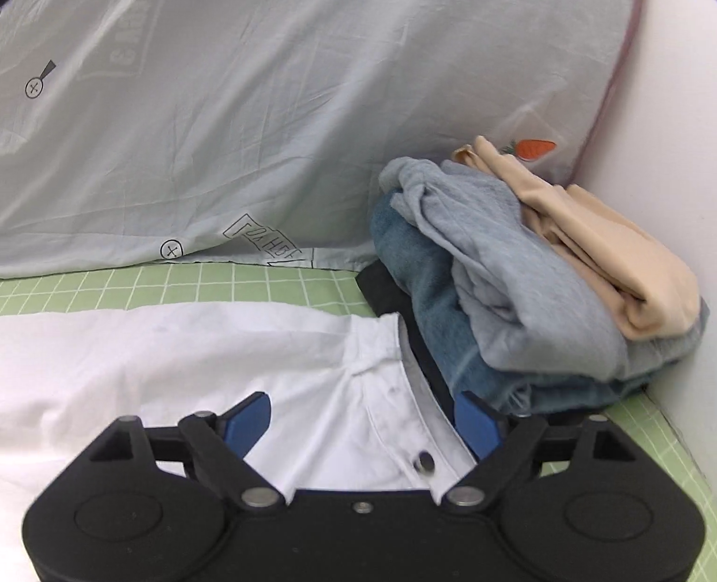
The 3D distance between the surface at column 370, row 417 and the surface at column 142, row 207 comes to 0.336m.
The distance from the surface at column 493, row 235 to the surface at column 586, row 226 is 0.087m.
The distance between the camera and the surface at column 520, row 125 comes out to 0.333m.
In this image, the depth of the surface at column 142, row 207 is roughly 0.340m.
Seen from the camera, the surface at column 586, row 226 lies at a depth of 0.206m.
